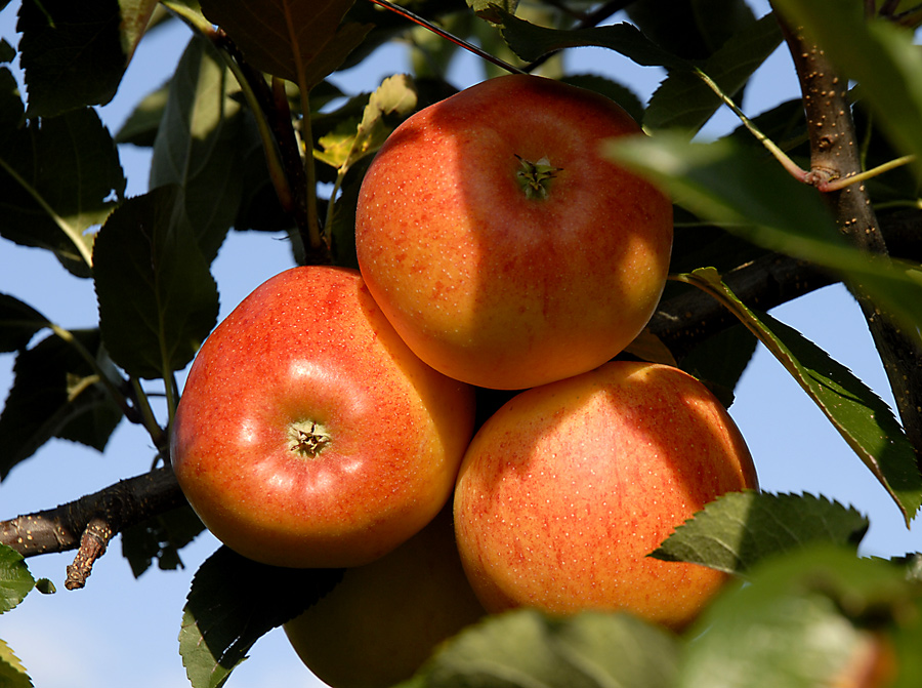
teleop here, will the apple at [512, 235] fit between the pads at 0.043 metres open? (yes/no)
no

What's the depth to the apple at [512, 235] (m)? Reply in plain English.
About 0.314 metres from the camera.

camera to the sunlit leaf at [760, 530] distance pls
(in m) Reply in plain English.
Its depth is about 0.279 metres.

